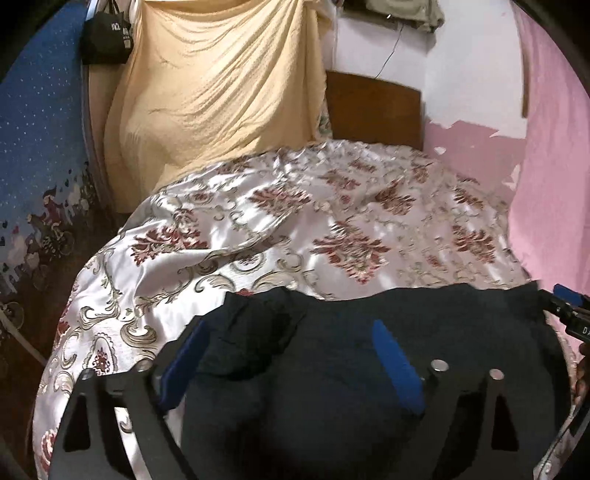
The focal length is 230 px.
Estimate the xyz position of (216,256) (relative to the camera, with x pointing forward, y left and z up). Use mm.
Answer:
(358, 123, 1)

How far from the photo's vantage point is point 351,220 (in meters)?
0.52

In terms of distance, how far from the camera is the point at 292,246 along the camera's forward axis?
42.9cm

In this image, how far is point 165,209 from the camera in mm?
423

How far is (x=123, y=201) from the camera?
0.90 metres

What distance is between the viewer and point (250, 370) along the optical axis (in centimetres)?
18.3

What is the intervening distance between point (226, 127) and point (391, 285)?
90.6 centimetres

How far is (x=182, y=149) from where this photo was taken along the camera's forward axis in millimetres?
794

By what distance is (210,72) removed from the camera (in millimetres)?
783

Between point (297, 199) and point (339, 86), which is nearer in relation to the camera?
point (297, 199)

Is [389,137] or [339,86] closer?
[339,86]

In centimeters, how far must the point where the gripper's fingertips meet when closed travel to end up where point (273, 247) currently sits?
29.8

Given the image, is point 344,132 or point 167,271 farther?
point 344,132

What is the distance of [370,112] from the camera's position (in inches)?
47.09

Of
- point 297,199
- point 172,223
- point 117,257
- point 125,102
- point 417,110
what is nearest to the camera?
point 117,257

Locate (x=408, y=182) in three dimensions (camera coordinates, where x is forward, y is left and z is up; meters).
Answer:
(0.723, -0.428, 0.270)

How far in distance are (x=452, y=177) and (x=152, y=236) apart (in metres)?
1.21

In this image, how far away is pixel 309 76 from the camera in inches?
40.88

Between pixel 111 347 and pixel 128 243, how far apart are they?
201 millimetres

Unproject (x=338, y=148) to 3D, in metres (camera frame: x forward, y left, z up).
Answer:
(1.107, -0.251, 0.579)

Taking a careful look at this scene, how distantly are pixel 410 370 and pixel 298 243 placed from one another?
14.95 inches

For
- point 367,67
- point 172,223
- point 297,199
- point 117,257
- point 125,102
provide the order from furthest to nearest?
1. point 367,67
2. point 125,102
3. point 297,199
4. point 172,223
5. point 117,257

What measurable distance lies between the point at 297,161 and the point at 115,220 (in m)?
0.99

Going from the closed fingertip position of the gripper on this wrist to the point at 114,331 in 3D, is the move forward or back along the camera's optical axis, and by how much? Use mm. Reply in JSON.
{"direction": "forward", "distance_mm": 93}

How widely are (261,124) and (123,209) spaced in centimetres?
81.7

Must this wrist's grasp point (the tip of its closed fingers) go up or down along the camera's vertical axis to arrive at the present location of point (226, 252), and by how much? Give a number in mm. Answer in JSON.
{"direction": "up", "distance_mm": 43}

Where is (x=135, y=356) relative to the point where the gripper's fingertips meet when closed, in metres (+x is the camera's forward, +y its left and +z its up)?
(0.077, 0.189, -0.086)
